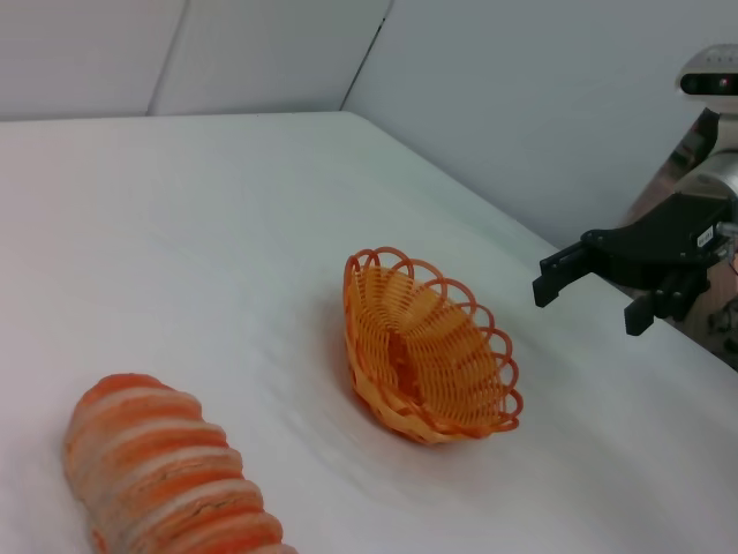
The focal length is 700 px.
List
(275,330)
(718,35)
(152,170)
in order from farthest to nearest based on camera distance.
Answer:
1. (718,35)
2. (152,170)
3. (275,330)

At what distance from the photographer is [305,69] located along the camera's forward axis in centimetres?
79.8

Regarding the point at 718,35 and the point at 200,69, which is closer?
the point at 200,69

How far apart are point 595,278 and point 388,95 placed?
35.1cm

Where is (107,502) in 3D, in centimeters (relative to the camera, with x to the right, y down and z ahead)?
(-9.4, 8.2, 26.3)

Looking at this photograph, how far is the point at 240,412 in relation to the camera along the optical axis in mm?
367

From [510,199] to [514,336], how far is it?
32.8 centimetres

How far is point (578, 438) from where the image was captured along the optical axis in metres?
0.509

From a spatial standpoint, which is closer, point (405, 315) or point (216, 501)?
point (216, 501)

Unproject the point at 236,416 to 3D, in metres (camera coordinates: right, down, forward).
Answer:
(-0.064, 0.070, 0.363)

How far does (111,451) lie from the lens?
0.270 meters

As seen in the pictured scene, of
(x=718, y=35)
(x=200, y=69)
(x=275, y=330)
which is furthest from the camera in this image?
(x=718, y=35)

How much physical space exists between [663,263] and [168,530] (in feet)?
1.103

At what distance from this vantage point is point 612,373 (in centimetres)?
63.2

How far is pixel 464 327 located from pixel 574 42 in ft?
1.549

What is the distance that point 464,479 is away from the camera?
40.9 cm

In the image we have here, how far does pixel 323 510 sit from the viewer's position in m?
0.339

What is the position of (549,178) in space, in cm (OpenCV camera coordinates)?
(22.8, -12.4, 85.5)

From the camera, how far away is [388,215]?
697 mm

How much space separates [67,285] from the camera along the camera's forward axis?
0.385 m

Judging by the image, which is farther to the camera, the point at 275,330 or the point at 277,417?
the point at 275,330

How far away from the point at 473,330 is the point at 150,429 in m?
0.253

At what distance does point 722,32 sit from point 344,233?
460mm
